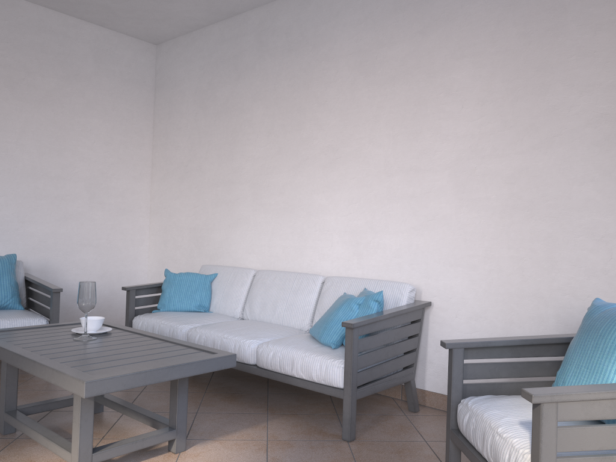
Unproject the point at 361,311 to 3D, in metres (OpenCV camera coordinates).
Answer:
(0.29, 0.45, 2.95)

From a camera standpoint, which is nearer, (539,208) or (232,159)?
(539,208)

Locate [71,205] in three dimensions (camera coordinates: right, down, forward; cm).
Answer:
(-210, -23, 474)

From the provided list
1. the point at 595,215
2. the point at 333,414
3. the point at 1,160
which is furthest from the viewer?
the point at 1,160

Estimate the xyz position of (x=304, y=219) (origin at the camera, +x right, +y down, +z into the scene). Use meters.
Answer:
(-0.02, -0.08, 3.98)

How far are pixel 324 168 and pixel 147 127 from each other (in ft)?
7.56

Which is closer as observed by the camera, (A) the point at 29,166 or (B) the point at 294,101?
(B) the point at 294,101

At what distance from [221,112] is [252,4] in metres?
0.92

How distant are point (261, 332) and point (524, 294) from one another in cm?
156

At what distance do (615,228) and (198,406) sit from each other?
2.45 metres

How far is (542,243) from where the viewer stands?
9.39ft

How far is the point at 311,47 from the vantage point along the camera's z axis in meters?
4.00

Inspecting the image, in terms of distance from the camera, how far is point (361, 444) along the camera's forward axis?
8.65ft

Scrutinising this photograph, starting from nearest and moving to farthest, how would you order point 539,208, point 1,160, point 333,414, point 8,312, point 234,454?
point 234,454
point 539,208
point 333,414
point 8,312
point 1,160

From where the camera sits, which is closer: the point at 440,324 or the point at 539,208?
the point at 539,208

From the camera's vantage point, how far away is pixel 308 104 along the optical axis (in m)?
3.99

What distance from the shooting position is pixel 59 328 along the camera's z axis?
2916 mm

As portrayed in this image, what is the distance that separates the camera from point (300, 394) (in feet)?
11.3

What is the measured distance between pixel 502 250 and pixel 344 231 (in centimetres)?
112

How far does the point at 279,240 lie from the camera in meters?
4.15

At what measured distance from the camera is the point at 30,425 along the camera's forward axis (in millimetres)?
2433

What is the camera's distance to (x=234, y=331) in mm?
3376

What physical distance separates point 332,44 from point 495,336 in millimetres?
2296
